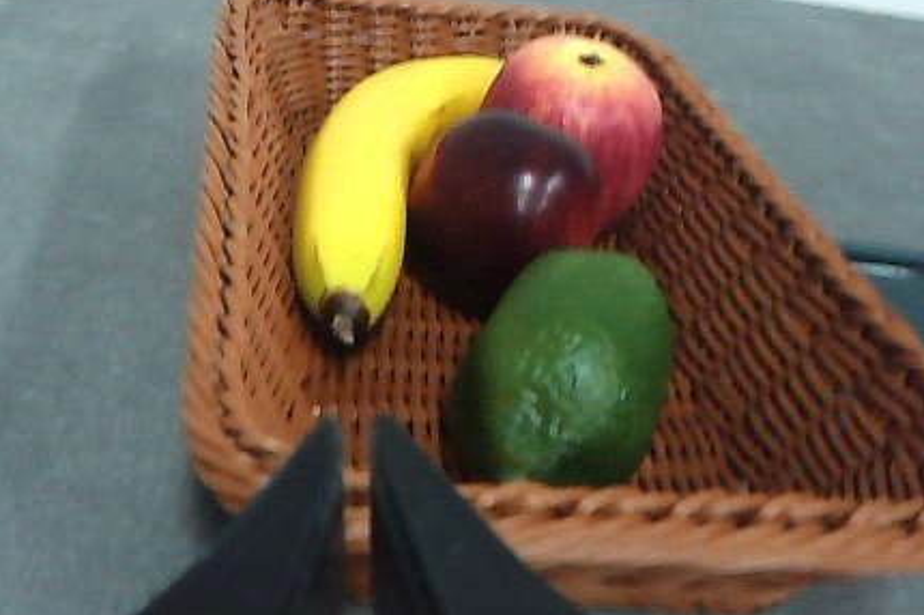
Query: To grab the yellow banana from the side while staying clear of the dark green avocado, approach from its left or right side, camera's view?
A) left
B) right
Result: A
Query: Should a stitched panorama frame go on the left or right edge to reveal more space on the red-orange apple-like fruit at pixel [583, 110]'s side of the gripper?
A) right
B) left
Result: A
Query: Nudge the red-orange apple-like fruit at pixel [583, 110] a little leftward in the picture: are the yellow banana and the red-orange apple-like fruit at pixel [583, 110] then closer together or further apart?
A) further apart
B) closer together
Result: B
Query: Taking the dark green avocado as zero, is the gripper's sideways error toward the camera's right or left?
A) right
B) left
Result: B
Query: A scan reads the image's pixels row by row starting from the top. Which does it reach first, the dark green avocado or the red-orange apple-like fruit at pixel [583, 110]?
A) the dark green avocado
B) the red-orange apple-like fruit
Result: B
